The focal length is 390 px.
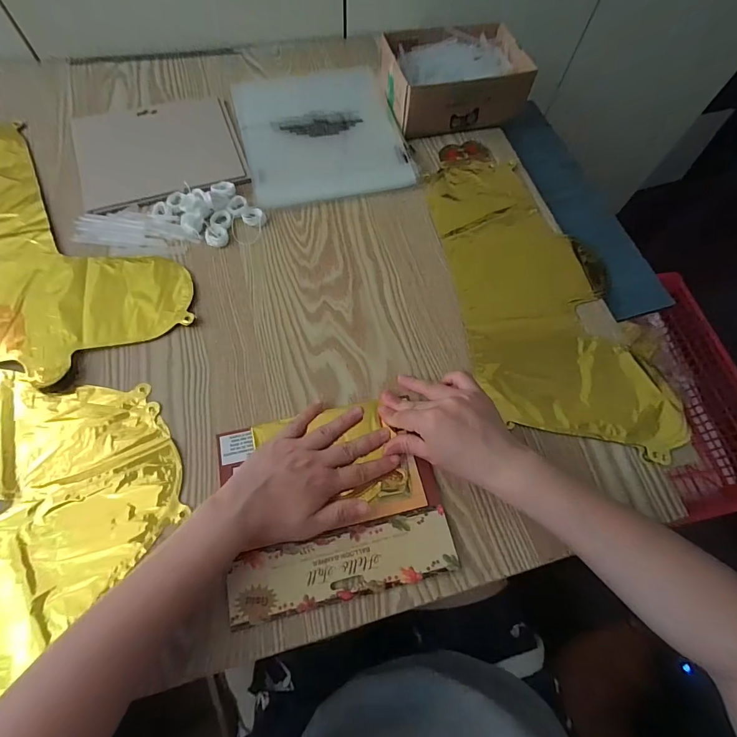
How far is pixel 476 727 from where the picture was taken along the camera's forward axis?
0.308 m

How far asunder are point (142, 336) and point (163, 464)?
0.143 metres

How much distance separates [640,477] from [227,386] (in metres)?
0.419

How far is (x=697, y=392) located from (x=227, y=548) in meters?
0.965

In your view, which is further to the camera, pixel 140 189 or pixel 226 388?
pixel 140 189

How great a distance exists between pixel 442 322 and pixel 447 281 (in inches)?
2.23

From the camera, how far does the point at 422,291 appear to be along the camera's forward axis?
0.459 m

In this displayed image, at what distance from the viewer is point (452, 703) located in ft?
1.127

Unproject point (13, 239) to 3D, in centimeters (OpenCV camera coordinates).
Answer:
(-41.0, -14.9, 45.2)

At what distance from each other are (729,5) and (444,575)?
1.403 metres

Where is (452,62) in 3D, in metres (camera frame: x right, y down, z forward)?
(0.119, -0.436, 0.557)

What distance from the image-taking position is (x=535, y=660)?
1.541 feet

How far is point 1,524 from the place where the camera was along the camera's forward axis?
1.101ft

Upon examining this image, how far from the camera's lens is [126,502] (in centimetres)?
34.9

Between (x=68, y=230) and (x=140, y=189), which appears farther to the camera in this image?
(x=140, y=189)

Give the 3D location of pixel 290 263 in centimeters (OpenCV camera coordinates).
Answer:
(-9.2, -12.5, 46.6)

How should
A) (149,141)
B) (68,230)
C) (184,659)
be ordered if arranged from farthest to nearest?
(149,141) > (68,230) > (184,659)

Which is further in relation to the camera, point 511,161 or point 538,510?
point 511,161

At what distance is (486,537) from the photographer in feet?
1.160

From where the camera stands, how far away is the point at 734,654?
24.8 centimetres

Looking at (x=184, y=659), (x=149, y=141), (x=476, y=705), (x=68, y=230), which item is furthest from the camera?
(x=149, y=141)

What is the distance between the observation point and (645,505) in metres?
0.371

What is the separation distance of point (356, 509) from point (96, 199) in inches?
19.57
